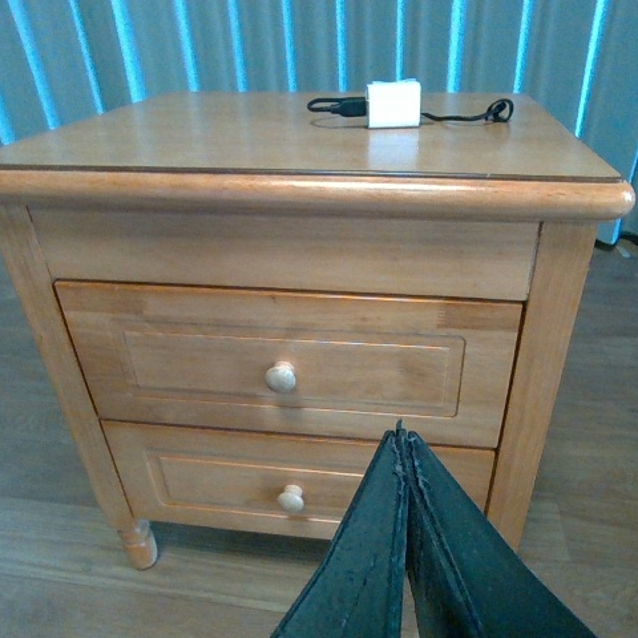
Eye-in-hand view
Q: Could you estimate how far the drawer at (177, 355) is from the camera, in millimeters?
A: 453 millimeters
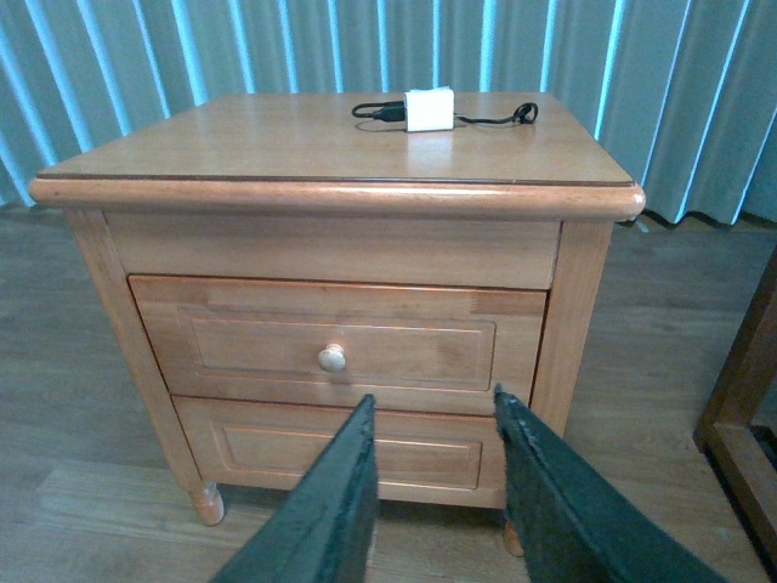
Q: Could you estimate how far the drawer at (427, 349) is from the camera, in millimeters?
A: 441 millimeters
